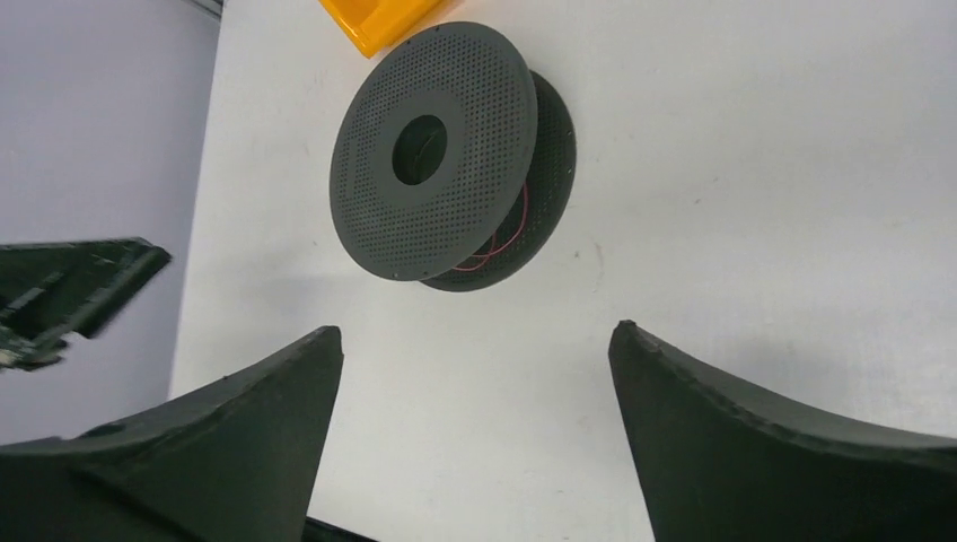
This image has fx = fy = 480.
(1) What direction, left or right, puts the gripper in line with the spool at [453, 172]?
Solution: left
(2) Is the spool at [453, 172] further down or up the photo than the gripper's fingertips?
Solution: up
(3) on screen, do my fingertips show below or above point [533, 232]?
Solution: below
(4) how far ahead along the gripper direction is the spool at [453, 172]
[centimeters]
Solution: 18.8
